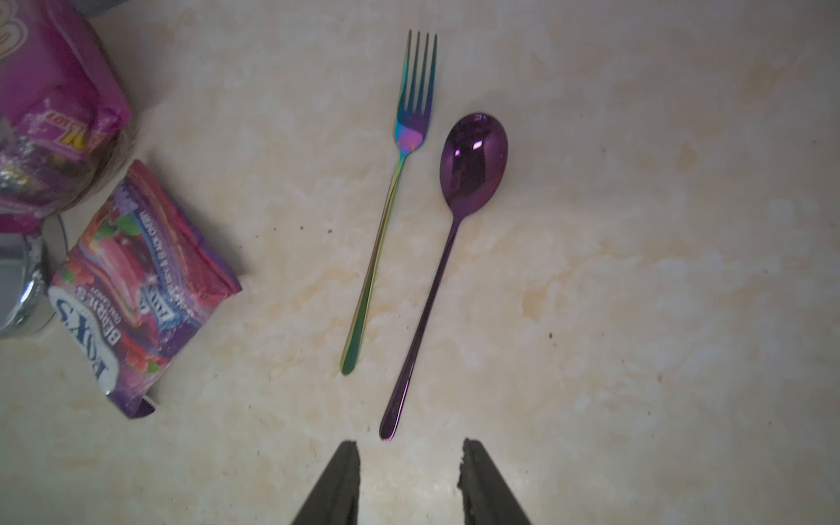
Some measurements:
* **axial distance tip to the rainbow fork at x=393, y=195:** 6 inches
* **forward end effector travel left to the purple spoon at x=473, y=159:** 5 inches
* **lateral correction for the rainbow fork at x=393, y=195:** left
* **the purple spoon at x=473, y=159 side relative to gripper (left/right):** right
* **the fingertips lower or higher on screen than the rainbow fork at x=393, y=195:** lower
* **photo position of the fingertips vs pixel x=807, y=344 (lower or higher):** lower
